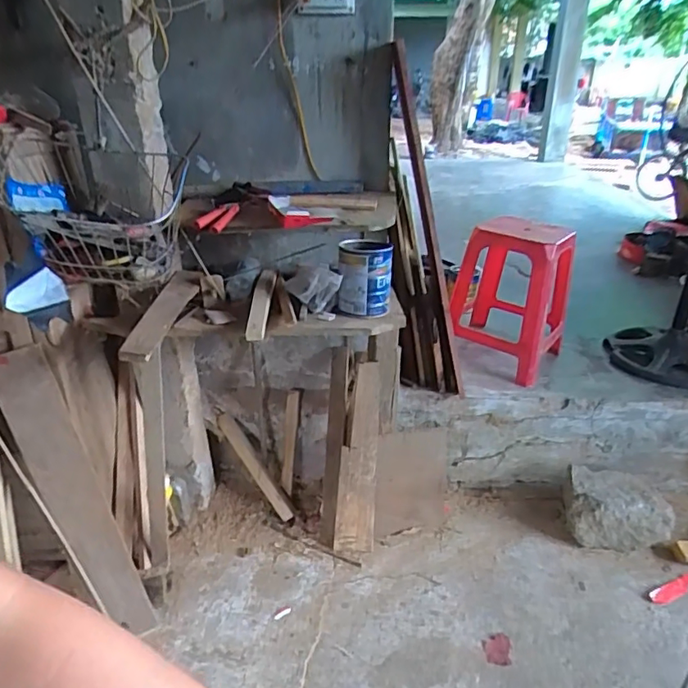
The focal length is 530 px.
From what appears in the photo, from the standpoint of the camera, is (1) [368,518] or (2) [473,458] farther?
(2) [473,458]

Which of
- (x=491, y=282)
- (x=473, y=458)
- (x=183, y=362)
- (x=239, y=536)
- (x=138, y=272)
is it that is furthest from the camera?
(x=491, y=282)

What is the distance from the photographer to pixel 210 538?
1.60 m

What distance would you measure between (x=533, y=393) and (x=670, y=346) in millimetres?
603

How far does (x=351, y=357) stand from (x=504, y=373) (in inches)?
20.25

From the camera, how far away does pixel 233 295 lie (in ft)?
4.41

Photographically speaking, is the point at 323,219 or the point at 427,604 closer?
the point at 323,219

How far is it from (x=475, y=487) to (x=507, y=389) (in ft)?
1.19

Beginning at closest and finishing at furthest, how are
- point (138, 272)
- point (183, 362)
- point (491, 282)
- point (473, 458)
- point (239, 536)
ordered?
1. point (138, 272)
2. point (183, 362)
3. point (239, 536)
4. point (473, 458)
5. point (491, 282)

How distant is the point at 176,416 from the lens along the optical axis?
149.2cm

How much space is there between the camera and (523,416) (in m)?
1.68

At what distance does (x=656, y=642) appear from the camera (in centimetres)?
132.5

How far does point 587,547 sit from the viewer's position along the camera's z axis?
155.6 cm

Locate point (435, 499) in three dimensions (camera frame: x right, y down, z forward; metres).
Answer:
(0.274, 0.466, 1.602)

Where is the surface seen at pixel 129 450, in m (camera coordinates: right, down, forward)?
(-0.600, 0.299, 1.494)

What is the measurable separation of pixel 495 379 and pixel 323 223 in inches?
33.10

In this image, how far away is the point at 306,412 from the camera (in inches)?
66.28

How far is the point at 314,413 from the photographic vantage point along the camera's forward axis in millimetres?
1670

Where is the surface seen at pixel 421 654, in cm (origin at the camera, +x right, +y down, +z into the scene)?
(19.1, 76.9, 131.9)

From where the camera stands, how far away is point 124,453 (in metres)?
1.48

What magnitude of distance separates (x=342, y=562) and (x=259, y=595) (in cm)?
24.7

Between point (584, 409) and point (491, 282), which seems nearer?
point (584, 409)

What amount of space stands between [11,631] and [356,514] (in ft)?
4.37
